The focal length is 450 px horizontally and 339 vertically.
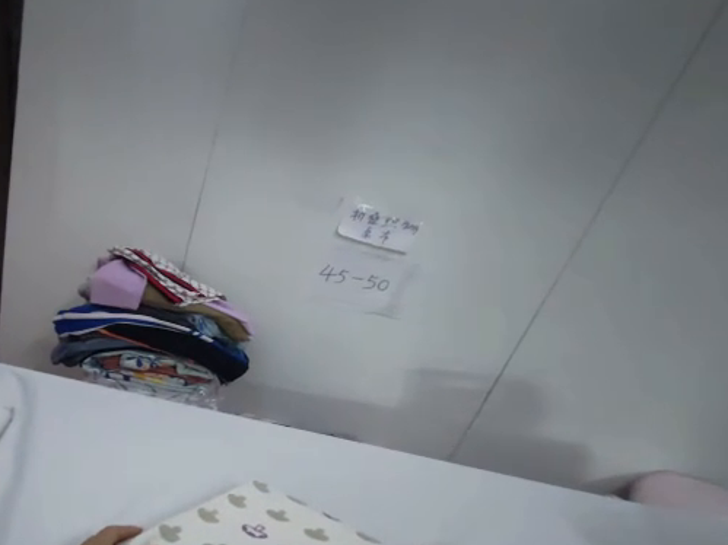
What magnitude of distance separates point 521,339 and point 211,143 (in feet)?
3.700

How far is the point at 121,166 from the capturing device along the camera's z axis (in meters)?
1.165

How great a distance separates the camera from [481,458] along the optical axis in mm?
1588

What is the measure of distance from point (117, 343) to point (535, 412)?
1356 millimetres

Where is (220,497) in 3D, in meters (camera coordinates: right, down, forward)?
(-0.152, 0.338, 0.441)

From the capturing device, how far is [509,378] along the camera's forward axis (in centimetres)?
152.2

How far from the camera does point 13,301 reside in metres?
1.117

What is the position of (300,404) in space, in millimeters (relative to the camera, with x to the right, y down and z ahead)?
(-183, 547, 1382)

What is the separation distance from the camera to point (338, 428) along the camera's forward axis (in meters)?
1.415

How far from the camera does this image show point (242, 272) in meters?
1.281

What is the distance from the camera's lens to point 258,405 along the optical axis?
1356mm

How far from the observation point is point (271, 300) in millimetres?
1309

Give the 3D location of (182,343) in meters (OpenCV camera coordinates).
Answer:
(-0.396, 0.196, 0.950)

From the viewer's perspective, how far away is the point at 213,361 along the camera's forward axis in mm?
990
